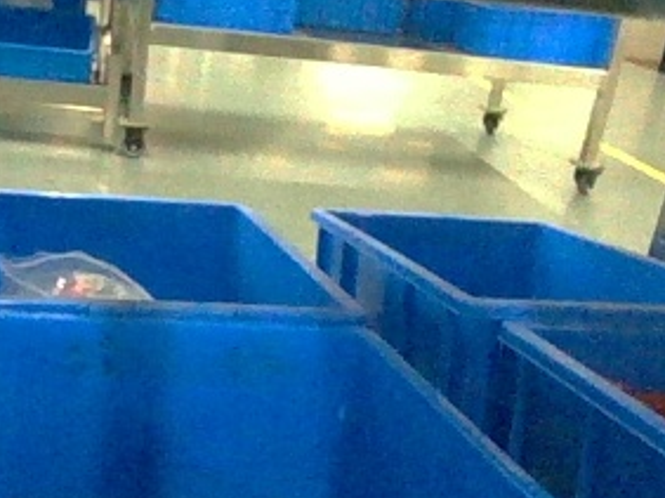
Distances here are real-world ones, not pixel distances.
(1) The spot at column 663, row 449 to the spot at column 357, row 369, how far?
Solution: roughly 240 mm
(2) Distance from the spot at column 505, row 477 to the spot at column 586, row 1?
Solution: roughly 833 mm
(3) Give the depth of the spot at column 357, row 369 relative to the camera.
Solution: roughly 780 mm
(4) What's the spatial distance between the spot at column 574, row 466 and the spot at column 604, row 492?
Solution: roughly 37 mm
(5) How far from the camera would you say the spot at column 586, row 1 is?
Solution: roughly 1223 mm
